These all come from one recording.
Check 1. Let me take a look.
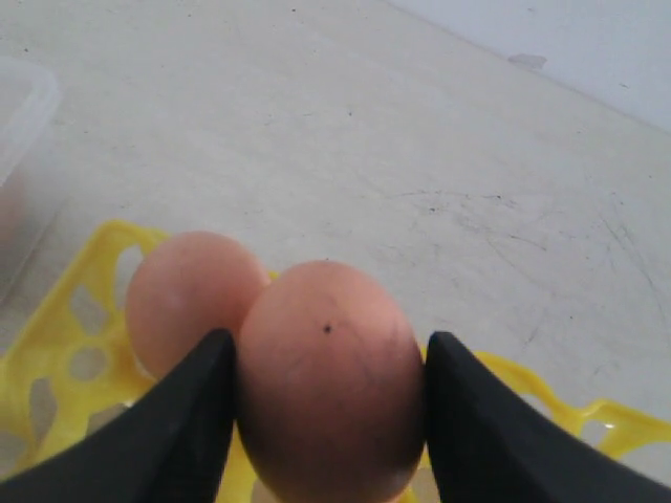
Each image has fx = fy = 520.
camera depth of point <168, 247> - 14.0 cm.
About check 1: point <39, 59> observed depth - 26.0 cm.
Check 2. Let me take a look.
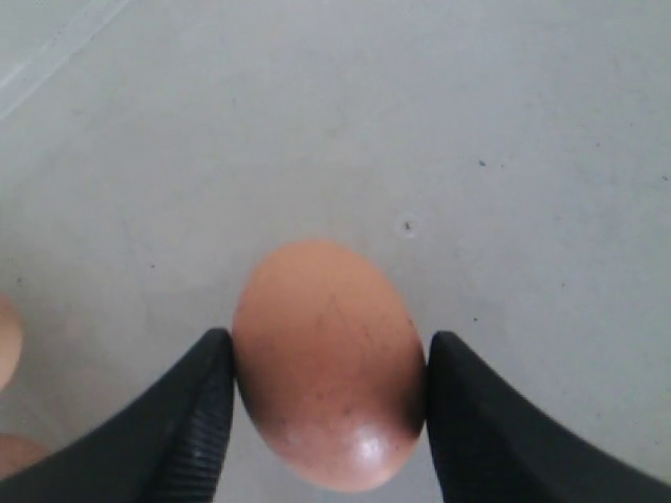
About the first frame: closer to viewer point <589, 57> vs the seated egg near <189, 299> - The seated egg near <189, 299>.
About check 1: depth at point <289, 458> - 9.6 cm.
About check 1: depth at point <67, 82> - 25.5 cm.
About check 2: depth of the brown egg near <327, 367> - 10.5 cm.
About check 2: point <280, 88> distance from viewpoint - 14.6 cm.
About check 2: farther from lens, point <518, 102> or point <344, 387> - Point <518, 102>.
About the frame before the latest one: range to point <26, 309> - 19.1 cm.
